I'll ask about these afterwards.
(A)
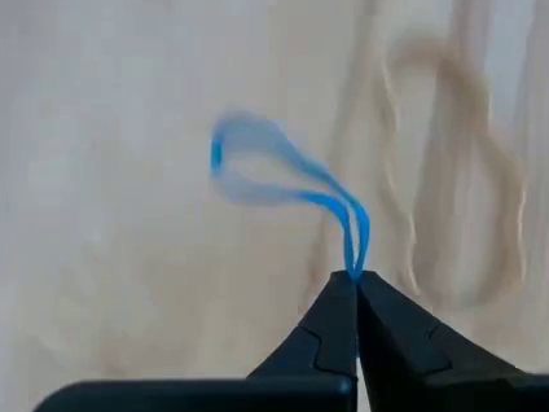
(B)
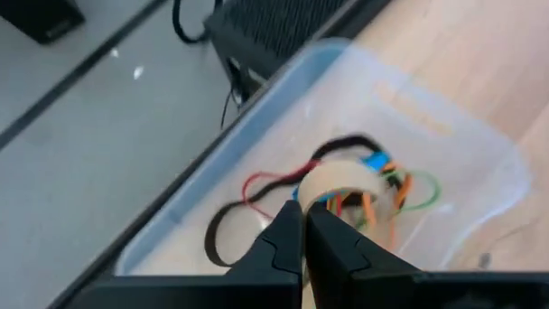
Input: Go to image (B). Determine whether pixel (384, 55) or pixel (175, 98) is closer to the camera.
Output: Pixel (384, 55).
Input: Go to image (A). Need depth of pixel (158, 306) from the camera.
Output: 206 mm.
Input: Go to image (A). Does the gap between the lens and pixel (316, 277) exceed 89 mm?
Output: Yes.
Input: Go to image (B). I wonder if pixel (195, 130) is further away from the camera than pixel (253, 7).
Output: Yes.
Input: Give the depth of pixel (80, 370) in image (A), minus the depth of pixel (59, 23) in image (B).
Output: -1100 mm.
